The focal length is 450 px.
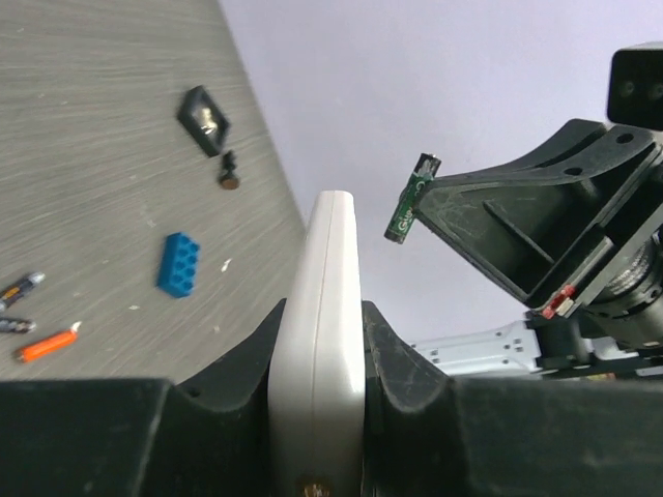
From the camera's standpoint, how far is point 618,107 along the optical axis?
25.6 cm

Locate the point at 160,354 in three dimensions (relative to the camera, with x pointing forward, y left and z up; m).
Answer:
(0.438, 0.169, -0.105)

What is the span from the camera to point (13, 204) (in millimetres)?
339

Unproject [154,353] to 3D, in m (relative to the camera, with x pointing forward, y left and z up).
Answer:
(0.433, 0.172, -0.102)

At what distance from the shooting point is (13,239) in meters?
0.33

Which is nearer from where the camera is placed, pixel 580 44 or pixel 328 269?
pixel 328 269

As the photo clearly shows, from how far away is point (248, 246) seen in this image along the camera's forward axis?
0.64 m

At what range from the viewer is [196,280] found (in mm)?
519

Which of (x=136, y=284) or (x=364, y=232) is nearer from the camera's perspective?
(x=136, y=284)

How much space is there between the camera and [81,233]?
39.0 centimetres

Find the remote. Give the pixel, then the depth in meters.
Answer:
(332, 237), 0.131 meters

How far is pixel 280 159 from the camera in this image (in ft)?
2.72

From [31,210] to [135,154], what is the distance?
146 millimetres

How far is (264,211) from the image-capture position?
2.345ft

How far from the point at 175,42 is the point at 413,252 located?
525 millimetres

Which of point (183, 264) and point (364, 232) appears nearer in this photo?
point (183, 264)

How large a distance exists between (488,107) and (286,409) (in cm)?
75.5
